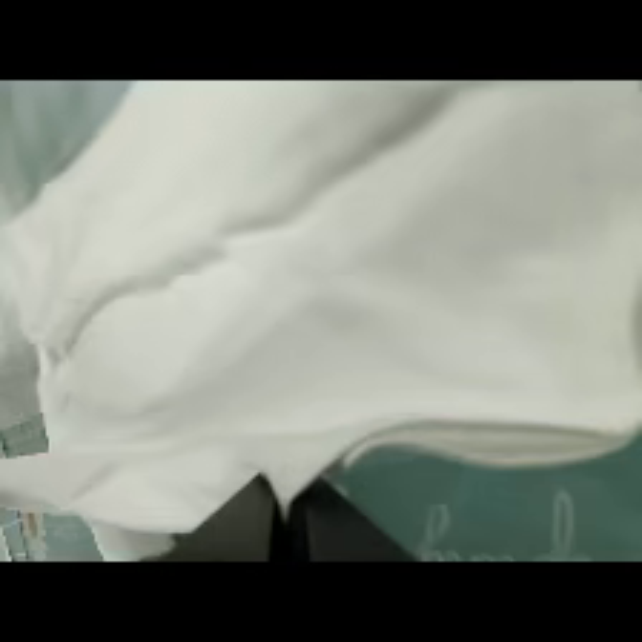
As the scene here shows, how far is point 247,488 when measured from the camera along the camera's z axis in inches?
6.87

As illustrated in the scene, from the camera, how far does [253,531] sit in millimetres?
145

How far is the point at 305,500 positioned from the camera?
0.167 metres
